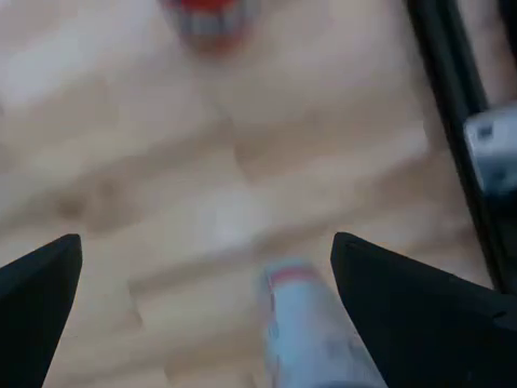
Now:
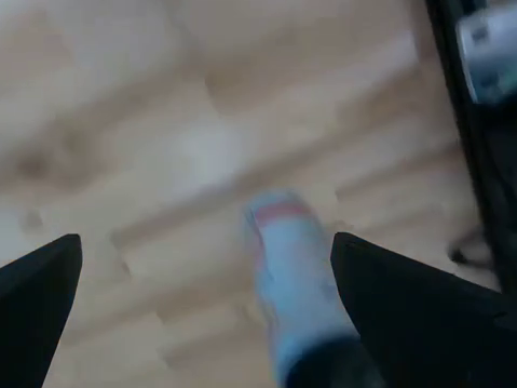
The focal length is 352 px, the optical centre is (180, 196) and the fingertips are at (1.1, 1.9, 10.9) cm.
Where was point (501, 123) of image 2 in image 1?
[510, 214]
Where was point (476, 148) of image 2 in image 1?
[489, 232]
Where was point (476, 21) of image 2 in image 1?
[484, 119]
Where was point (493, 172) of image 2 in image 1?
[507, 261]
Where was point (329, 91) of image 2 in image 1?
[348, 169]
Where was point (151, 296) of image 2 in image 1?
[160, 351]
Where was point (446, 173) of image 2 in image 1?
[460, 258]
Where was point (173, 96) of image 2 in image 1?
[204, 161]
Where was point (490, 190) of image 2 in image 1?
[506, 275]
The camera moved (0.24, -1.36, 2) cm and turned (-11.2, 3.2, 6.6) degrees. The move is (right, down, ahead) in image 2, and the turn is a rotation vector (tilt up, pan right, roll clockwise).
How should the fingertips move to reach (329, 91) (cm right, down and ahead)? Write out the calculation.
Same point in image 1: (348, 169)
Lens distortion: small
With the camera's turn undone = (348, 169) rotated by (11.2, -3.2, -6.6) degrees = (322, 81)
Disparity in y = 81 − 91 = -10 px
Pixels from centre = 81 − 196 = -115 px
Depth = (focal length × move down − pixels from centre × move ahead) ÷ disparity = (352 × (-1.36) − (-115) × 2) ÷ (-10) = (-478.72 − (-230)) ÷ (-10) = -248.72 ÷ (-10) = 24.9 cm
Right of the camera = (x − centre x) × depth ÷ focal length = (329 − 180) × 24.9 ÷ 352 = 10.5 cm
Down from the camera = (y − centre y) × depth ÷ focal length = (91 − 196) × 24.9 ÷ 352 = -7.4 cm
From the fingertips = (right, down, depth) − fingertips = (10.5, -7.4, 24.9) − (1.1, 1.9, 10.9) = (9.4, -9.3, 14.0) cm
If I closed now, would that point be between the fingertips? no
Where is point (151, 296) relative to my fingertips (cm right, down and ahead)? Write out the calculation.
Same point in image 1: (160, 351)
Lens distortion: small
With the camera's turn undone = (160, 351) rotated by (11.2, -3.2, -6.6) degrees = (155, 277)
Disparity in y = 277 − 296 = -19 px
Pixels from centre = 277 − 196 = 81 px
Depth = (focal length × move down − pixels from centre × move ahead) ÷ disparity = (352 × (-1.36) − 81 × 2) ÷ (-19) = (-478.72 − 162) ÷ (-19) = -640.72 ÷ (-19) = 33.7 cm
Right of the camera = (x − centre x) × depth ÷ focal length = (151 − 180) × 33.7 ÷ 352 = -2.8 cm
Down from the camera = (y − centre y) × depth ÷ focal length = (296 − 196) × 33.7 ÷ 352 = 9.6 cm
From the fingertips = (right, down, depth) − fingertips = (-2.8, 9.6, 33.7) − (1.1, 1.9, 10.9) = (-3.9, 7.7, 22.8) cm
If I closed now, would that point be between the fingertips? no
